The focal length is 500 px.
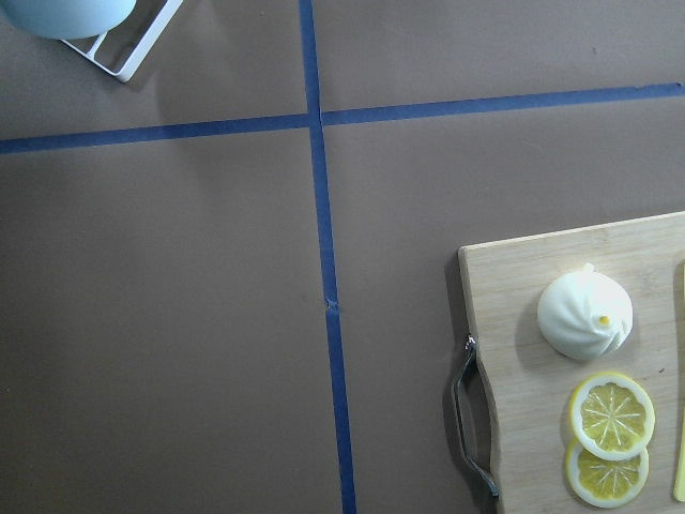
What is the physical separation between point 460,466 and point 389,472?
0.052 metres

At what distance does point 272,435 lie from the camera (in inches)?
14.18

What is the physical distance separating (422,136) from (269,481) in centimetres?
27.3

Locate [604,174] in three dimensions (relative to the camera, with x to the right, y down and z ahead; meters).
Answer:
(0.189, -0.062, 0.361)

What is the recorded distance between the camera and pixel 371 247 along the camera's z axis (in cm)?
36.0

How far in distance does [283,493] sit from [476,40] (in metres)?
0.356

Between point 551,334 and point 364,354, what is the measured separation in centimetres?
12.8

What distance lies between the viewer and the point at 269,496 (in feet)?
1.183

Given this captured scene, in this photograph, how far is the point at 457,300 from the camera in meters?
0.361

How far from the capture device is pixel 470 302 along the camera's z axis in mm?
353

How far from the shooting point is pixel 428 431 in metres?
0.362

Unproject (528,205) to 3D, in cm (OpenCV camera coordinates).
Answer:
(13.4, -4.0, 36.1)

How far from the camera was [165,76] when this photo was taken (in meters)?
0.358

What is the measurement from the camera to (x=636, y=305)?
1.154ft

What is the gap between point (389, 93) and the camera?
0.359m

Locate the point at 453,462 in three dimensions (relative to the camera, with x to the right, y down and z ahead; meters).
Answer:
(0.080, 0.147, 0.362)

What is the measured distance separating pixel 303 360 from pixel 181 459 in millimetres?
114

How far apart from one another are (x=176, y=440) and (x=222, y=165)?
20.1 centimetres
